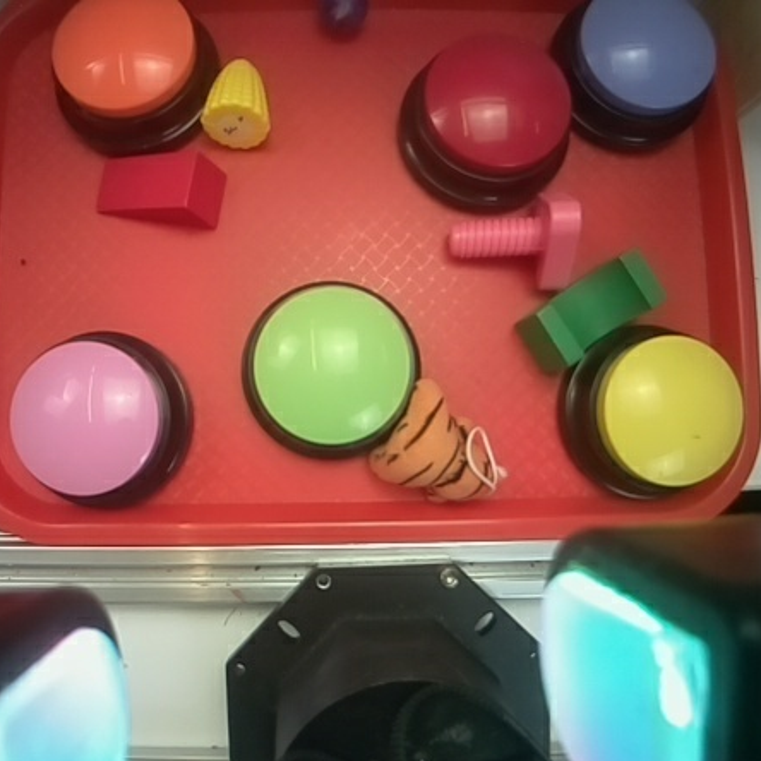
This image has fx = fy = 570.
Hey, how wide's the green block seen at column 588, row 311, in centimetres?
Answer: 3.0 cm
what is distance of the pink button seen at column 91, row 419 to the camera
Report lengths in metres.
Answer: 0.256 m
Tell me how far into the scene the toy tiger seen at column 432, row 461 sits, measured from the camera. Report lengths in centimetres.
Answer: 25.7 cm
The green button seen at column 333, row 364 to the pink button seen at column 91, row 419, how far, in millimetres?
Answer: 113 mm
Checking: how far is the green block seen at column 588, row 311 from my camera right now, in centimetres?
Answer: 28.0 cm
